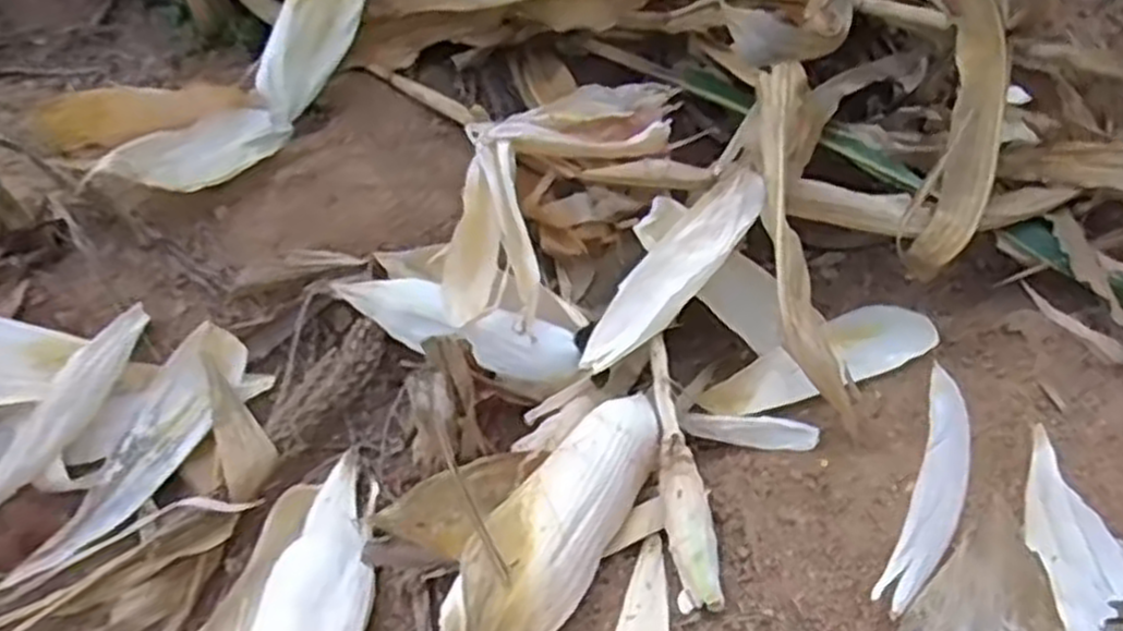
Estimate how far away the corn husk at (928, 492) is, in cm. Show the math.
Edges: (956, 383), (891, 617)
True span ≈ 17.7 cm
Span in pixels = √((956 − 891)² + (617 − 383)²) = 243 px
Focal length ≈ 850 px
Depth = focal length × true span / span in pixels = 850 × 17.7 / 243 = 61.9 cm
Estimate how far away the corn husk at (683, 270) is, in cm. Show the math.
Edges: (758, 174), (584, 369)
True span ≈ 22.7 cm
Span in pixels = √((758 − 584)² + (369 − 174)²) = 261 px
Depth = focal length × true span / span in pixels = 850 × 22.7 / 261 = 73.9 cm
